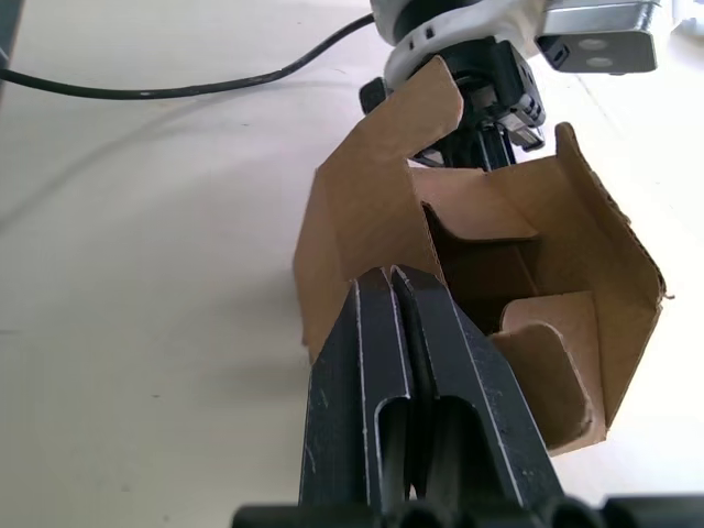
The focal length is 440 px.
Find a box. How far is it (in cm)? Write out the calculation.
Location: (534, 250)
Edge pixels: (312, 184), (657, 318)
Apparent size = sqrt((657 - 312)^2 + (318 - 184)^2) = 370 px
True size ≈ 9.8 cm
Distance from the camera = focal length * true size / apparent size = 440 * 9.8 / 370 = 11.7 cm
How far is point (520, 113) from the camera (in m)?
0.165
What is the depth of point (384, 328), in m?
0.070
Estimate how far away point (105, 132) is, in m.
0.221
